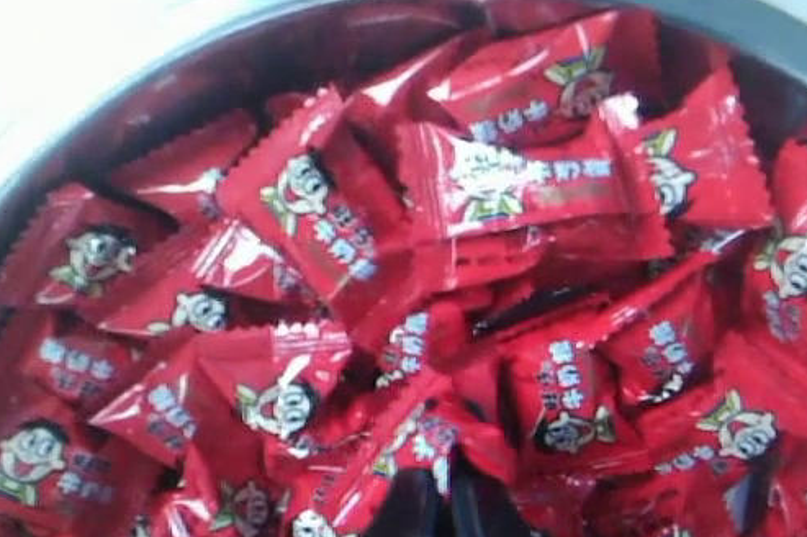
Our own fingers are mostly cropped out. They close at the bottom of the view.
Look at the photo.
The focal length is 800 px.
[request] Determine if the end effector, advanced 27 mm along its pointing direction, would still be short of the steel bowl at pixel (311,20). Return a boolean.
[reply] True
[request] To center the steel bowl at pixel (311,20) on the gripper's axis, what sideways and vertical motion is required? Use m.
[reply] 0.023 m to the left and 0.070 m up.
